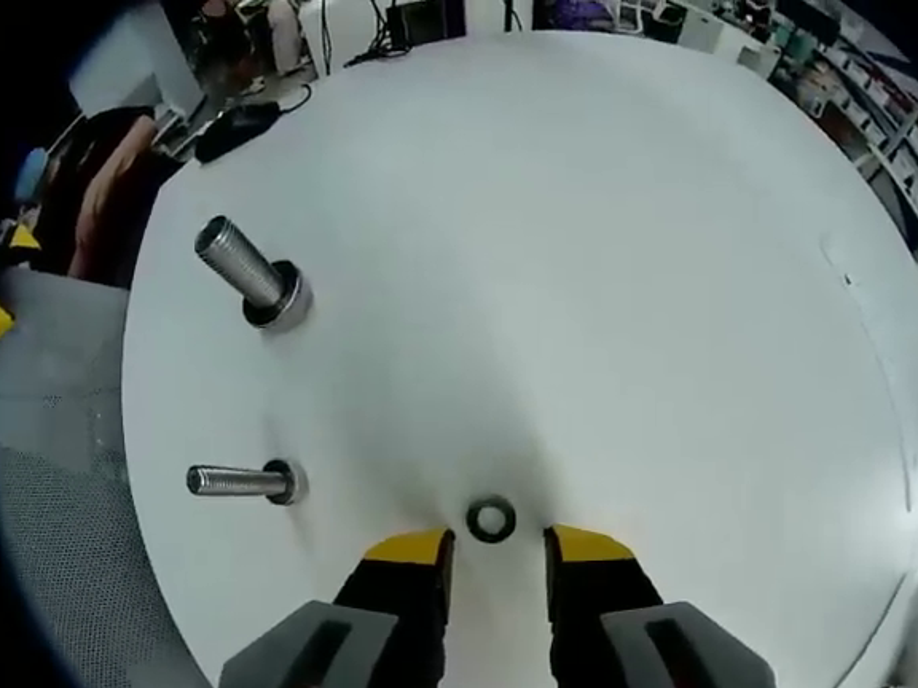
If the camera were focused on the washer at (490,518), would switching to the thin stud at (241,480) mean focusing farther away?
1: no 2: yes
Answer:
1
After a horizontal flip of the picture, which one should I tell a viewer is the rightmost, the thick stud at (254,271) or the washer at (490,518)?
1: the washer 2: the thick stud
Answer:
2
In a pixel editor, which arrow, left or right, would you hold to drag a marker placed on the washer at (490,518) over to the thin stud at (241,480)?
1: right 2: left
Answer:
2
